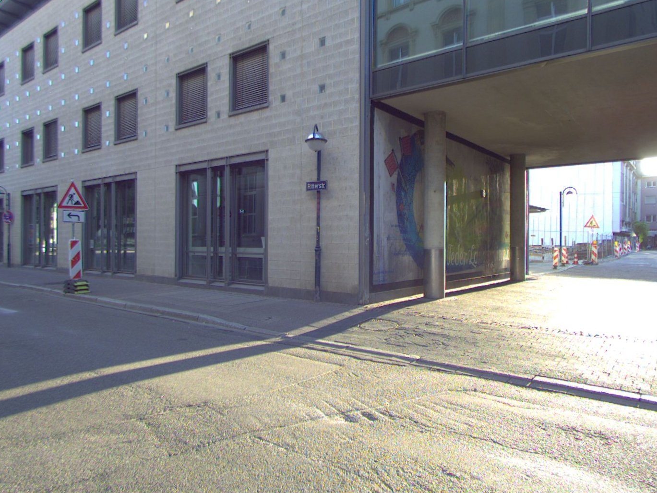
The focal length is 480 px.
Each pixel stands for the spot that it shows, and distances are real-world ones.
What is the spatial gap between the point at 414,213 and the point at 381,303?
2.68 m

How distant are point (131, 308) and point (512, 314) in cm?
779

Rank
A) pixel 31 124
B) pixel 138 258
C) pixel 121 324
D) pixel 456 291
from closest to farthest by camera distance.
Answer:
1. pixel 121 324
2. pixel 456 291
3. pixel 138 258
4. pixel 31 124

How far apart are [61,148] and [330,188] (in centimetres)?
1366

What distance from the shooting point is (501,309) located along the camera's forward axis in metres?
9.20

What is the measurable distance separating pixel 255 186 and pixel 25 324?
28.7 feet

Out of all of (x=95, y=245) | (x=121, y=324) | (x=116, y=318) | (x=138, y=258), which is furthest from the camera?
(x=95, y=245)

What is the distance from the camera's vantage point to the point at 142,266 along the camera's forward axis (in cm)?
1500

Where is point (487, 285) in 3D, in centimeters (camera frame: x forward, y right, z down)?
(1391, 461, 108)

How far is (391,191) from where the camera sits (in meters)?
10.7

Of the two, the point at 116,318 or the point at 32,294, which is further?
the point at 32,294

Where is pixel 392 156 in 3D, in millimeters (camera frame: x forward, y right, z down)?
(10698, 1442, -1956)

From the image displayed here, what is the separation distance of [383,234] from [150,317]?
5058 millimetres

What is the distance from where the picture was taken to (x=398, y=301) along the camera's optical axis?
10188 millimetres

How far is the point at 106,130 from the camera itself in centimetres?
1640

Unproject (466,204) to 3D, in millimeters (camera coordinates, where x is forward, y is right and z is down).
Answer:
(14119, 4069, -1203)

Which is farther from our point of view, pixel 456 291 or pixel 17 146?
pixel 17 146

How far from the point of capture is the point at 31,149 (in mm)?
20333

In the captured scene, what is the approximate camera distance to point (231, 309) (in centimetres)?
951

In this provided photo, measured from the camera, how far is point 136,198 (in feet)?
50.2

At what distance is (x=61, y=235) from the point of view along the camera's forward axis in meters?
18.8

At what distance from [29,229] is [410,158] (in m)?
18.5

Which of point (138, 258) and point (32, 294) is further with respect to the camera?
point (138, 258)
